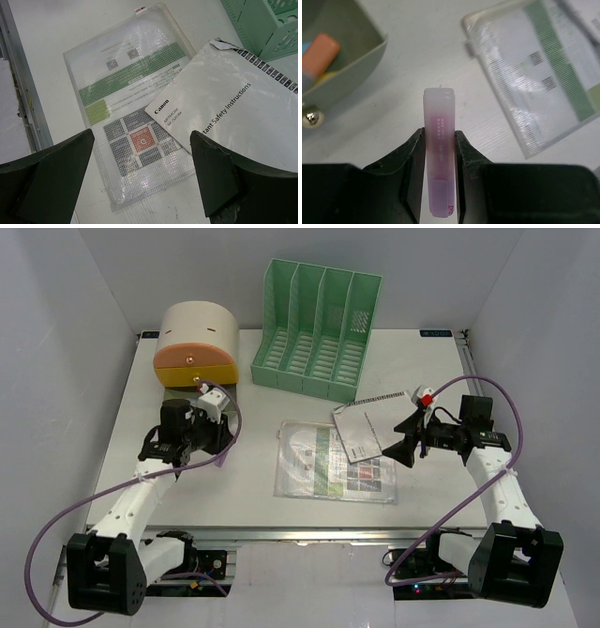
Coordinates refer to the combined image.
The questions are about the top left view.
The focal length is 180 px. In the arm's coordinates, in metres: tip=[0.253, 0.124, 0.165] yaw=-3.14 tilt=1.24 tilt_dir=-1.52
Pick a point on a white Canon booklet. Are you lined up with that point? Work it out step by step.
White Canon booklet: pixel (232, 112)
Where the gripper would land if it went straight down: (159, 156)
Gap right in the picture: about 0.115 m
Gap up in the picture: about 0.063 m
Picture right, in the arm's axes = (cos(yaw), sin(yaw)) = (cos(-3.14), sin(-3.14)) = (-1.000, -0.002)
Picture up, in the arm's axes = (-sin(yaw), cos(yaw)) = (0.002, -1.000)
Move = gap right * picture right + gap up * picture up = 0.115 * (-1.000, -0.002) + 0.063 * (0.002, -1.000) = (-0.115, -0.063) m
Goal = tip + move = (0.253, 0.124) + (-0.115, -0.063) = (0.138, 0.061) m
Length of the move = sqrt((-0.115)^2 + (-0.063)^2) = 0.131 m
Lined up (within 0.02 m)? 0.131 >= 0.02, so no
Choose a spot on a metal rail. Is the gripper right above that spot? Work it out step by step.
Metal rail: pixel (21, 93)
Where the gripper would land if it went straight down: (159, 156)
Gap right in the picture: about -0.292 m
Gap up in the picture: about 0.133 m
Picture right, in the arm's axes = (cos(yaw), sin(yaw)) = (cos(-3.14), sin(-3.14)) = (-1.000, -0.002)
Picture up, in the arm's axes = (-sin(yaw), cos(yaw)) = (0.002, -1.000)
Move = gap right * picture right + gap up * picture up = -0.292 * (-1.000, -0.002) + 0.133 * (0.002, -1.000) = (0.292, -0.132) m
Goal = tip + move = (0.253, 0.124) + (0.292, -0.132) = (0.545, -0.008) m
Length of the move = sqrt(0.292^2 + (-0.132)^2) = 0.320 m
Lined up (within 0.02 m)? 0.320 >= 0.02, so no
